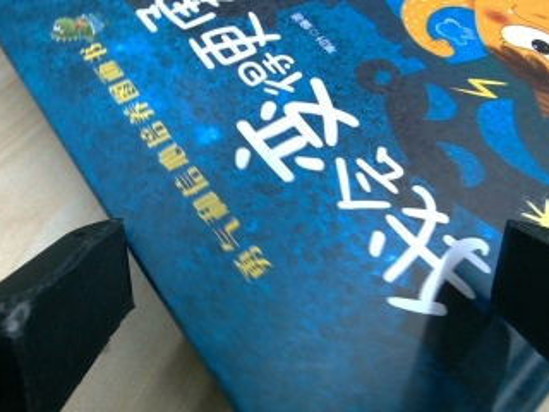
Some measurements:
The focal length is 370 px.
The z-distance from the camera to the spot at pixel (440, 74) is 14 cm.
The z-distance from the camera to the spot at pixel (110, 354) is 12 cm.
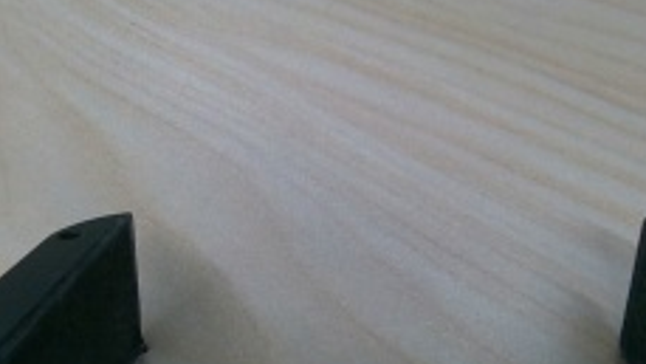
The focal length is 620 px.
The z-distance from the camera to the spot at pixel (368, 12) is 14 cm.
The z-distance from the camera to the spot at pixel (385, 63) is 13 cm.
